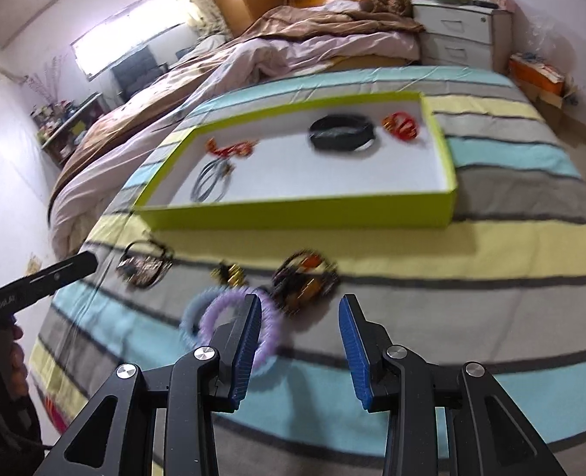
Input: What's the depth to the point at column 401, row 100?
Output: Around 0.23 m
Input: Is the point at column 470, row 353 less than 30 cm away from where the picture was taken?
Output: Yes
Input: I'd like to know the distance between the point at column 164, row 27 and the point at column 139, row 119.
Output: Around 2.35 m
